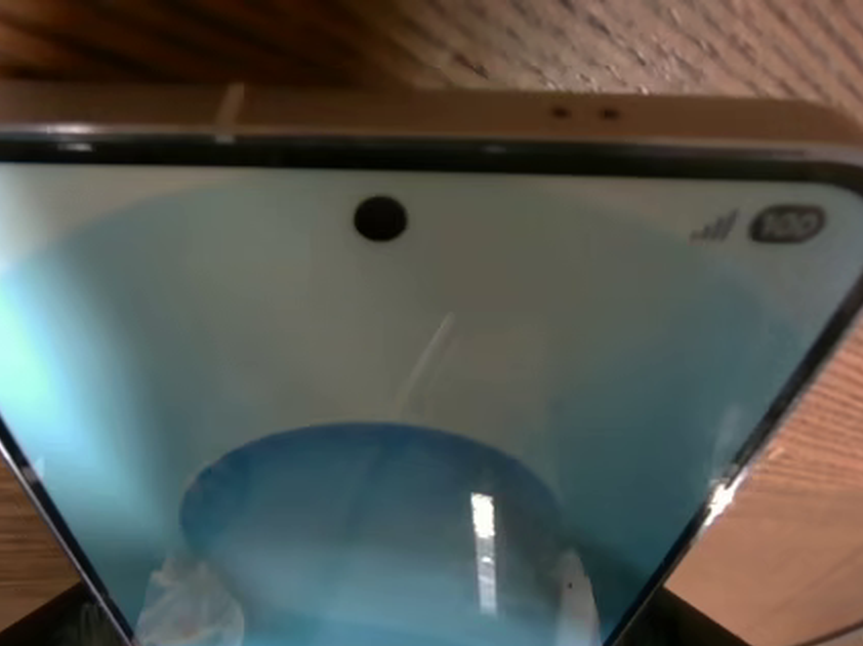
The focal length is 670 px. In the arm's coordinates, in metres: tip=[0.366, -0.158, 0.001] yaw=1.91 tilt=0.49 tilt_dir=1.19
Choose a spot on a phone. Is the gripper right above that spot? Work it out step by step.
Phone: pixel (382, 345)
Where the gripper would land: (369, 606)
Gap right in the picture: about -0.001 m
Gap up in the picture: about 0.054 m
Picture right, in the arm's axes = (cos(yaw), sin(yaw)) = (cos(1.91), sin(1.91)) = (-0.333, 0.943)
Picture up, in the arm's axes = (-sin(yaw), cos(yaw)) = (-0.943, -0.333)
Move = gap right * picture right + gap up * picture up = -0.001 * (-0.333, 0.943) + 0.054 * (-0.943, -0.333) = (-0.051, -0.019) m
Goal = tip + move = (0.366, -0.158) + (-0.051, -0.019) = (0.315, -0.177) m
Distance to move = sqrt((-0.051)^2 + (-0.019)^2) = 0.054 m
Lined up (within 0.02 m)? 0.054 >= 0.02, so no
